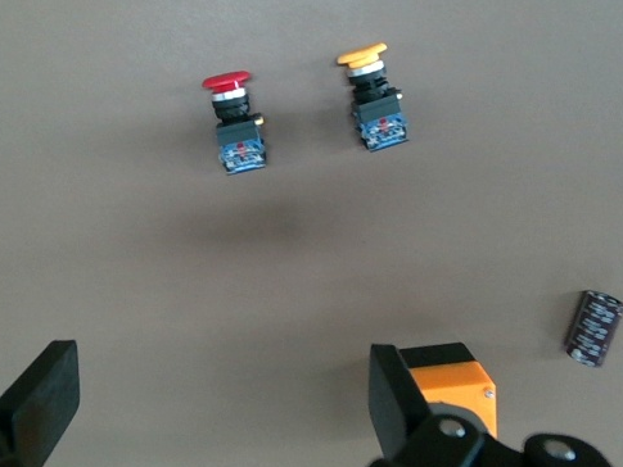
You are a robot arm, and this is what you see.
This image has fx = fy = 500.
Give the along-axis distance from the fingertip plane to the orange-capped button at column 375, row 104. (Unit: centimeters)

Approx. 23.6cm.

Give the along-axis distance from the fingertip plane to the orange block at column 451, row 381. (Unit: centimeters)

Approx. 23.4cm.

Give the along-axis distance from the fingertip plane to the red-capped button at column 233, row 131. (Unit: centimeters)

Approx. 23.7cm.

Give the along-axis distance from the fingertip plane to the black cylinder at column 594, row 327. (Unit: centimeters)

Approx. 26.0cm.

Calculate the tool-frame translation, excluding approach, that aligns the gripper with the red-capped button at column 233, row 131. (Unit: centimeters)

It's 0.9cm left and 6.8cm up in the gripper's frame.

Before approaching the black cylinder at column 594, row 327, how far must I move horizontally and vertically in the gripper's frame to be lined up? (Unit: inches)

The alignment correction needed for the black cylinder at column 594, row 327 in the gripper's frame is 12.1in right and 4.2in down.

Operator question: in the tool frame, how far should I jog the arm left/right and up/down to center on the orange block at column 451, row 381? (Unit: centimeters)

To center the orange block at column 451, row 381 on the tool axis, the gripper moves 17.2cm right and 14.1cm down.

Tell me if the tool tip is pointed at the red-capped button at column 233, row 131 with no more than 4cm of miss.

No

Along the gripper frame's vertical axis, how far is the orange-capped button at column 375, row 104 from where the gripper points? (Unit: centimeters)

It's 8.9cm up.

